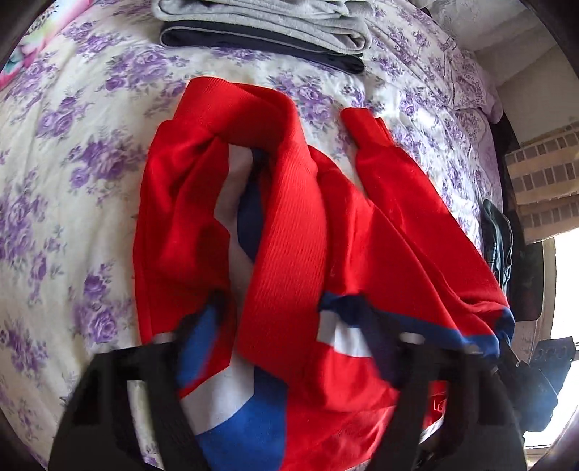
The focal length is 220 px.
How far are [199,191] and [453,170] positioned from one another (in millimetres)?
415

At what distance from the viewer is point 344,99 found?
0.20 metres

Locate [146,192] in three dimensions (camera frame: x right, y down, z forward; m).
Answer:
(-0.083, -0.027, 0.110)

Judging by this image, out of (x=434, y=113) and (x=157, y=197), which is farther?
(x=434, y=113)

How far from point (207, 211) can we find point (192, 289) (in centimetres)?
4.4

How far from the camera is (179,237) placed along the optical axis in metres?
0.10

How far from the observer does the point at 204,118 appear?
118 millimetres

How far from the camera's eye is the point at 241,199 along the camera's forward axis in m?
0.13

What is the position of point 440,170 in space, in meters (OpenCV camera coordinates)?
(0.243, -0.108, 0.281)

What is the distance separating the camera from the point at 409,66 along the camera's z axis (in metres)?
0.29

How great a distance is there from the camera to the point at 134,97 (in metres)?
0.12

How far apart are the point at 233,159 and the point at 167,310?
9.7cm

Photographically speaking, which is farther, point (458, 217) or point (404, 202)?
point (458, 217)

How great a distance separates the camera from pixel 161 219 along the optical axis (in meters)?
0.10

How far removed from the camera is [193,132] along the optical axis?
117 millimetres

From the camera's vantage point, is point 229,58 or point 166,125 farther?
point 229,58

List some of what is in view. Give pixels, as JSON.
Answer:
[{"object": "floral bedspread", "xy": [79, 152]}]

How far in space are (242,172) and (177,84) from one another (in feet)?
0.34
